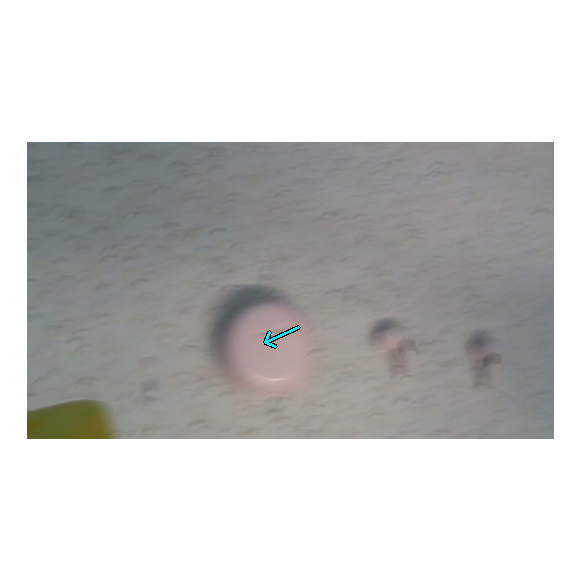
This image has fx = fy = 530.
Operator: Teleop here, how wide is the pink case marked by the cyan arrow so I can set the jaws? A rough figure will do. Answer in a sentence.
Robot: The real width of the pink case marked by the cyan arrow is roughly 5 cm.
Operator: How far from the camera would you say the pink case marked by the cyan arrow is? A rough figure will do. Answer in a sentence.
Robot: Seen from the camera, the pink case marked by the cyan arrow lies at a depth of 28 cm.
